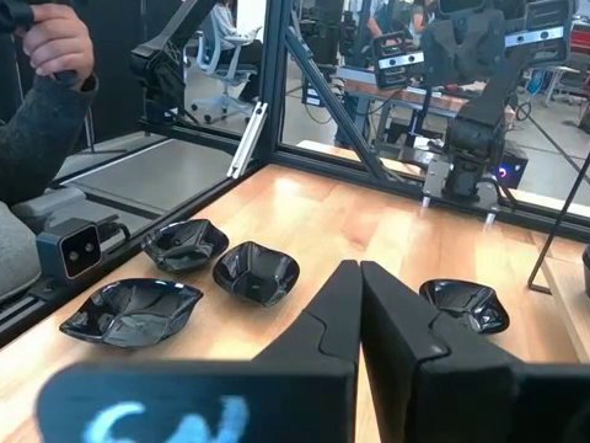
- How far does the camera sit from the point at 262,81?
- Approximately 0.700 m.
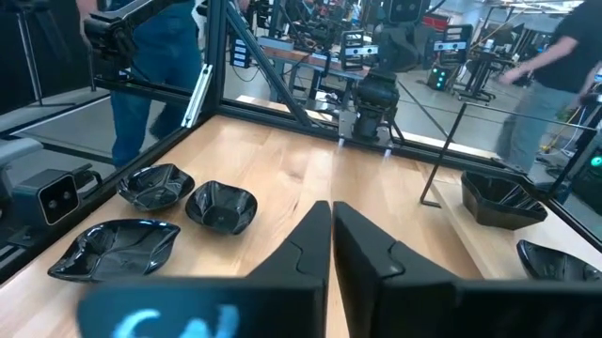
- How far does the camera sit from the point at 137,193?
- Approximately 0.369 m.
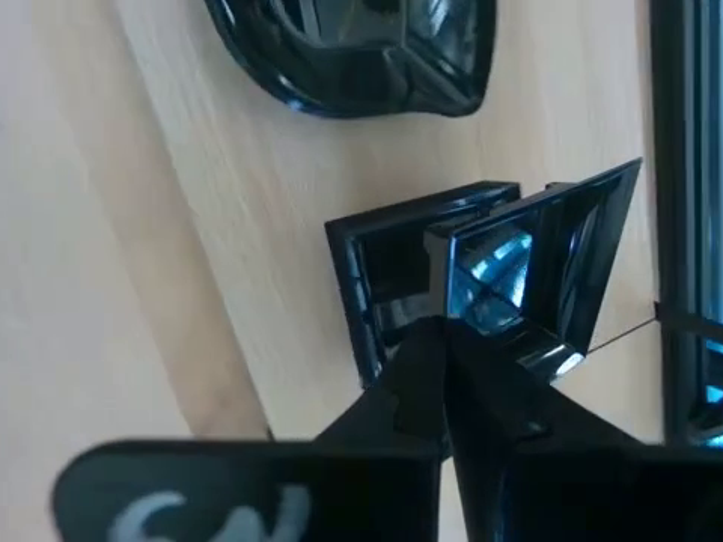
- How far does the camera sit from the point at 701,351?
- Approximately 0.324 m.
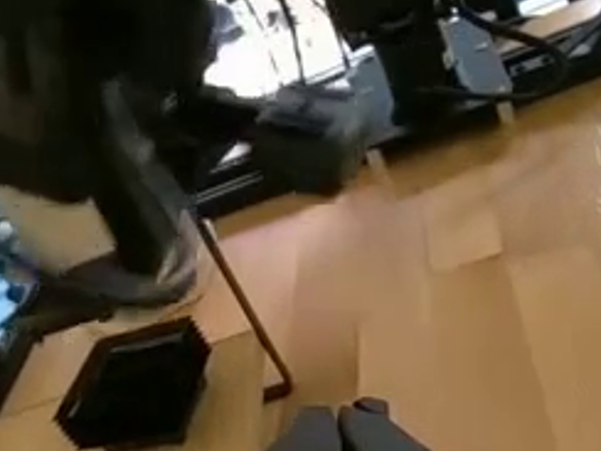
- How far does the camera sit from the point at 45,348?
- Approximately 0.633 m.
